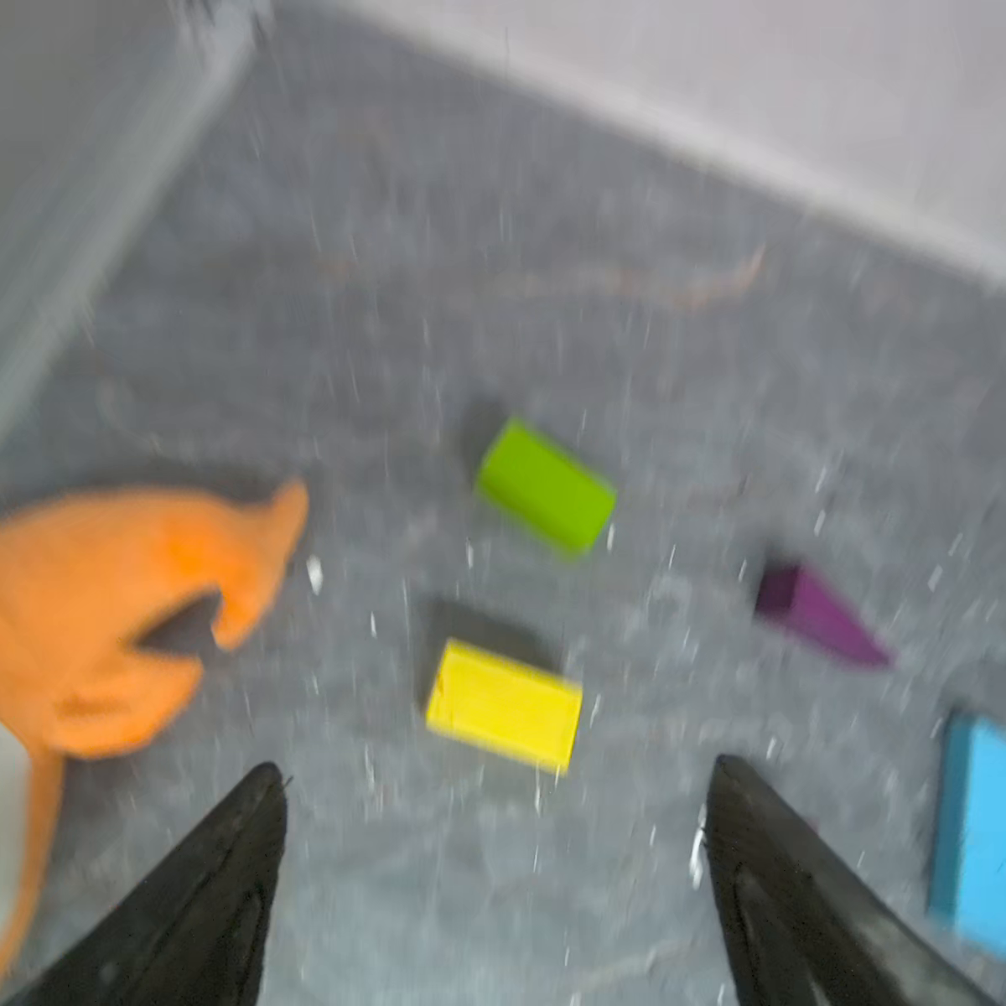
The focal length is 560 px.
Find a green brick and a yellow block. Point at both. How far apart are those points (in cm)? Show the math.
Green brick: at (534, 479), depth ≈ 25.2 cm
Yellow block: at (506, 707), depth ≈ 22.1 cm
Offset across the image ≈ 8.5 cm
Depth offset = 25.2 − 22.1 = 3.1 cm
Straight-line distance = √(offset across the image² + depth offset²) = √(8.5² + 3.1²) = 9.0 cm
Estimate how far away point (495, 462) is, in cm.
25.2
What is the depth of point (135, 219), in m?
0.289
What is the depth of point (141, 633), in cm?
23.2
